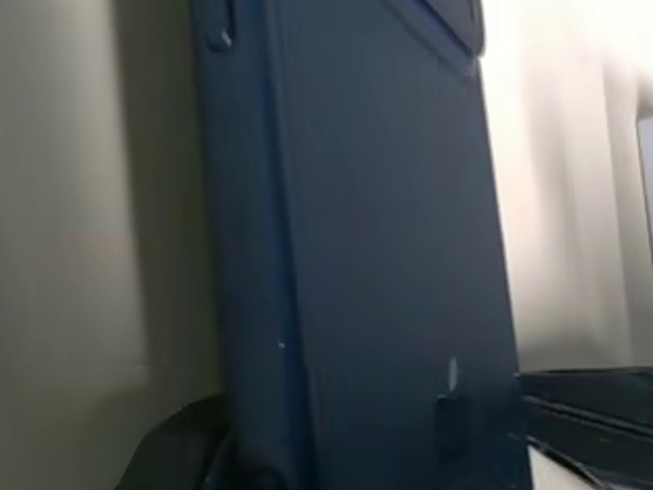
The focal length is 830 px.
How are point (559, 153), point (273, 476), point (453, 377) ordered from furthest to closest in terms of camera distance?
point (559, 153) > point (453, 377) > point (273, 476)

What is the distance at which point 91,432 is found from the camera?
0.08 metres

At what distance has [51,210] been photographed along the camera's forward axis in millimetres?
88

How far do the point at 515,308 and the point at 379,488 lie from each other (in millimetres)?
76

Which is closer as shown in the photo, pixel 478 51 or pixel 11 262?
pixel 11 262

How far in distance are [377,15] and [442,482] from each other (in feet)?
0.21

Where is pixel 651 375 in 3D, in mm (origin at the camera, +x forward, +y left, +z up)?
(138, -58, -23)

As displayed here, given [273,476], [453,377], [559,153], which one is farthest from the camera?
[559,153]

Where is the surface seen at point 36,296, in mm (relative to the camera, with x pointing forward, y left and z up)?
(85, 28, -5)

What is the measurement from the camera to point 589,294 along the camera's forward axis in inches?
7.31

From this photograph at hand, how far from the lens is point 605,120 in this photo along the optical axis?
0.692ft

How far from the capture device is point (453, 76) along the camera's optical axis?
139mm

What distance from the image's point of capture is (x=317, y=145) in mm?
93

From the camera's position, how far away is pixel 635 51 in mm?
236

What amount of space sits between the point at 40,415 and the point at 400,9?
0.250 ft

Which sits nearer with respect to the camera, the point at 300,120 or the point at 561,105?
the point at 300,120

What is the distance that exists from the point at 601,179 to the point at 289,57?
0.13 metres

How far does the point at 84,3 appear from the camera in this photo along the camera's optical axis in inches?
3.81

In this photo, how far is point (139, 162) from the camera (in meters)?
0.10

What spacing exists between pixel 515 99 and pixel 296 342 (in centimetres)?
10.9

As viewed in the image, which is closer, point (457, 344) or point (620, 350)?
point (457, 344)

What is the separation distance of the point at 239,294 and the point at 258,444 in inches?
0.60

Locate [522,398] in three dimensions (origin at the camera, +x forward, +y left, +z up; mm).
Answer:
(137, -34, -27)
